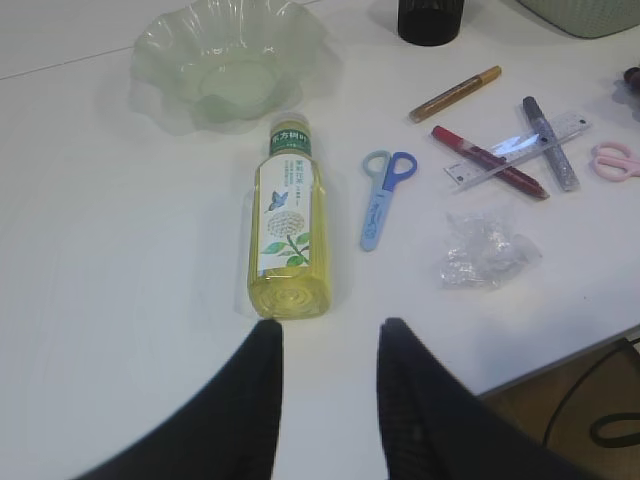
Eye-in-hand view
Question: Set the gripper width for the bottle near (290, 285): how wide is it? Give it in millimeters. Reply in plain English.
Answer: Close to 61 millimeters.

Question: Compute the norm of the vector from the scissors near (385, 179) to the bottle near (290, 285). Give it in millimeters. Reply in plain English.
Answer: ~170 millimeters

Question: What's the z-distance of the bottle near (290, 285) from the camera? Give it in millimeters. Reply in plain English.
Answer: Approximately 358 millimeters.

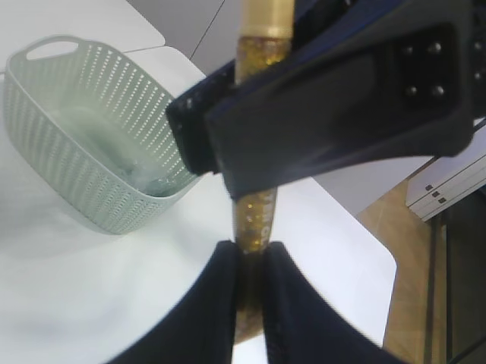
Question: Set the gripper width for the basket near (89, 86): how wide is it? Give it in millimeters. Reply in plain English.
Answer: Close to 213 millimeters.

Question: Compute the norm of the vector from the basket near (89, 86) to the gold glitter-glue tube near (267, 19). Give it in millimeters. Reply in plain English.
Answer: ~445 millimeters

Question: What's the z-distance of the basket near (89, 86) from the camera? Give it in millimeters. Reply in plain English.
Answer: Approximately 477 millimeters.

